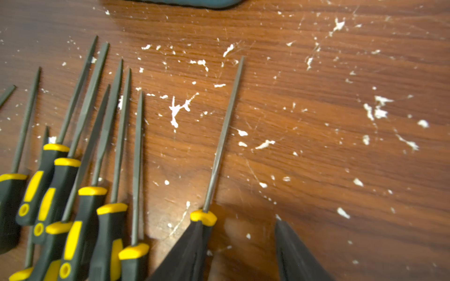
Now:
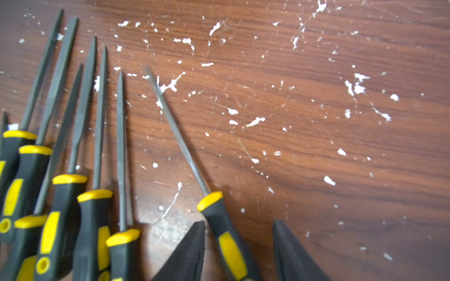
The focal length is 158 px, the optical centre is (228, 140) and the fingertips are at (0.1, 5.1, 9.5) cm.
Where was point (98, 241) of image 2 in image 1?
[111, 253]
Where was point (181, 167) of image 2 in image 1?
[190, 186]
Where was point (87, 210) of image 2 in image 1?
[104, 223]
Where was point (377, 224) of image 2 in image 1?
[400, 268]
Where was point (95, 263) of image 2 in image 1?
[108, 275]
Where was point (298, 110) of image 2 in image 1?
[311, 134]
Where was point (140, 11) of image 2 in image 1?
[161, 35]
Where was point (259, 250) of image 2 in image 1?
[264, 280]
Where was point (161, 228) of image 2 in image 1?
[168, 246]
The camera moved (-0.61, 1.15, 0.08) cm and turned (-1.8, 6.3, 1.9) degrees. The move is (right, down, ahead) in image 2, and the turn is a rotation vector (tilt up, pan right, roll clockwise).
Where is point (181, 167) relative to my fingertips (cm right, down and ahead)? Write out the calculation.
Match in image 1: (190, 186)
Lens distortion: small, but non-square pixels can throw off triangulation
Depth ≈ 11.7 cm
Right of the camera ≈ -3.4 cm
Down from the camera ≈ 1.8 cm
From the fingertips = (right, down, depth) − fingertips = (-3.4, 1.8, 11.7) − (0.1, 5.1, 9.5) = (-3.5, -3.3, 2.2) cm
Would the fingertips close on that exact spot? no
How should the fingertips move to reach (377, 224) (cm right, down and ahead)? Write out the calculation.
Match in image 1: (400, 268)
Lens distortion: small
Corrected for the turn = (400, 268) rotated by (1.8, -6.3, -1.9) degrees = (366, 243)
Shift in y = 243 − 224 = 19 px
Pixels from centre = 243 − 140 = 103 px
Depth = (focal length × move down − pixels from centre × move ahead) ÷ shift = (158 × 1.15 − 103 × 0.08) ÷ 19 = (181.7 − 8.24) ÷ 19 = 173.46 ÷ 19 = 9.1 cm
Right of the camera ≈ 8.6 cm
Down from the camera ≈ 4.5 cm
From the fingertips = (right, down, depth) − fingertips = (8.6, 4.5, 9.1) − (0.1, 5.1, 9.5) = (8.5, -0.6, -0.4) cm
Would the fingertips close on that exact spot? no
